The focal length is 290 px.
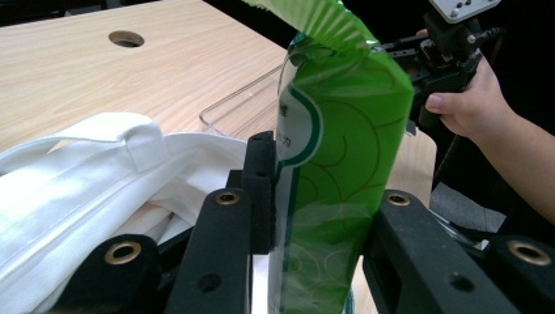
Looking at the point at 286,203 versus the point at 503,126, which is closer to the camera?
the point at 286,203

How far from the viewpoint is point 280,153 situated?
70 mm

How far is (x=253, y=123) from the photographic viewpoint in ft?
1.311

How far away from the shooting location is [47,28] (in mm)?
389

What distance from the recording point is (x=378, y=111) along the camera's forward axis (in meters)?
0.060

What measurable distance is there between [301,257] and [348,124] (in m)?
0.041

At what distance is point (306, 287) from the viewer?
0.283 ft

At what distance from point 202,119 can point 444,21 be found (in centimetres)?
28.7

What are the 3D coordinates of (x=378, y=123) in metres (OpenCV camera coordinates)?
(0.022, -0.007, 0.062)

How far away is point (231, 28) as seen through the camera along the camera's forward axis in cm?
57.4

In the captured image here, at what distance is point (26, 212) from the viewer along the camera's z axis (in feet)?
0.521

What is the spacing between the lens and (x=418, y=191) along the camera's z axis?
1.380 ft

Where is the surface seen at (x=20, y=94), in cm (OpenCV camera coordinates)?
(-27.7, -6.7, 30.3)

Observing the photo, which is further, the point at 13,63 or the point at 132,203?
the point at 13,63

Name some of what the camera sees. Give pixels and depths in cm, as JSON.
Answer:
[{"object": "packet", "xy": [340, 162], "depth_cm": 6.7}]

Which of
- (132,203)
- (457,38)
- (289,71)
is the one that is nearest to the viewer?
(289,71)

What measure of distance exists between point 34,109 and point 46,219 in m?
0.198

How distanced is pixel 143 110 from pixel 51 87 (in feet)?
0.332
